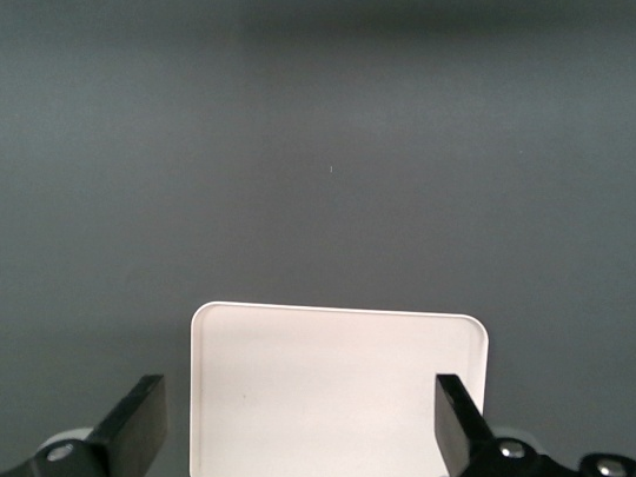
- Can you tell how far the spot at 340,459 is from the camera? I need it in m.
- Maybe 0.60 metres.
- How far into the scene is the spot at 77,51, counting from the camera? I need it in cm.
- About 56 centimetres.
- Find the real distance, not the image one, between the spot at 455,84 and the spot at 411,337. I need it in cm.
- Estimated: 32 centimetres.
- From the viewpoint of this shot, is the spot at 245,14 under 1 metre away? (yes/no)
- Yes
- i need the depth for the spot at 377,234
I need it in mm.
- Roughly 570 millimetres.
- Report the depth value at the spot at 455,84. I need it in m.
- The camera is 0.55 metres from the spot at 455,84.
